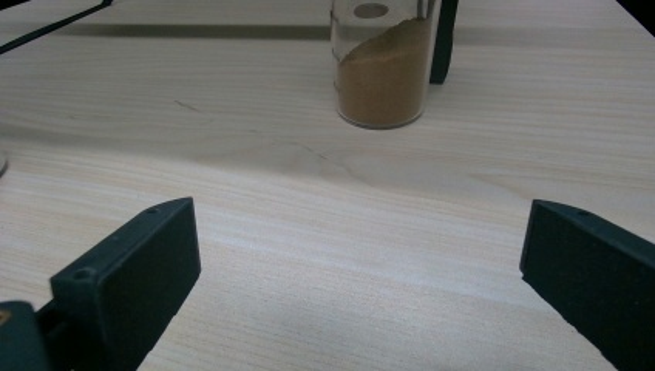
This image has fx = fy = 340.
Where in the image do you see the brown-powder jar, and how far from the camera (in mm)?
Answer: (382, 73), 249 millimeters
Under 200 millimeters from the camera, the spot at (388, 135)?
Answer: No
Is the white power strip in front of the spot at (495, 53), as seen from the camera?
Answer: White power strip not visible
